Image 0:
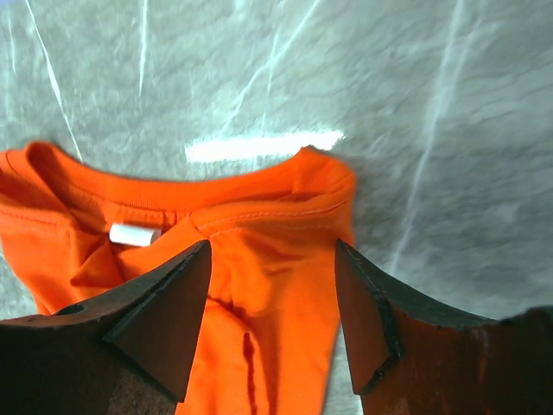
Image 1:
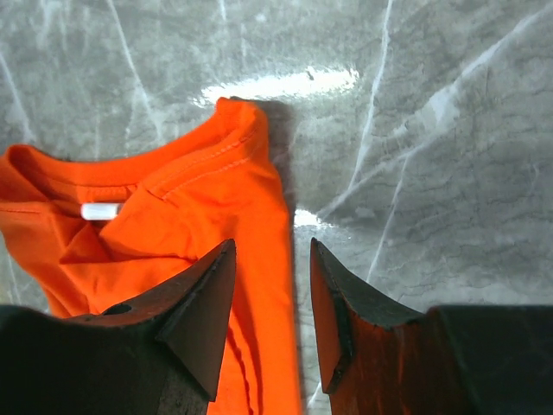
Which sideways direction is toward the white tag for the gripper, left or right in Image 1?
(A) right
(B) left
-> (B) left
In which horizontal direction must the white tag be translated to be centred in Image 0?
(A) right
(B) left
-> (A) right
